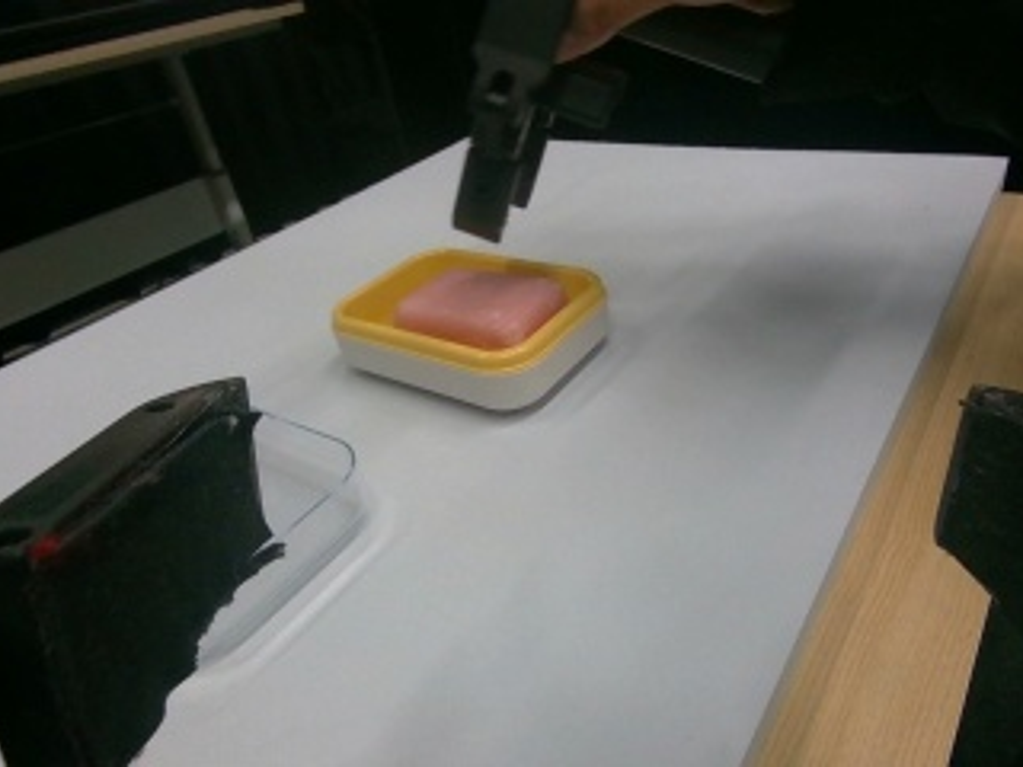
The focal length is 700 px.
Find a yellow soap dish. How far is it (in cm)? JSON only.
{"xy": [497, 378], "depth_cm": 30.9}
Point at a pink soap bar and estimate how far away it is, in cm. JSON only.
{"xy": [481, 308], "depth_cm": 33.2}
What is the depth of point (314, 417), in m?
0.351
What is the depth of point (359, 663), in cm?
22.7
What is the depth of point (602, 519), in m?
0.265
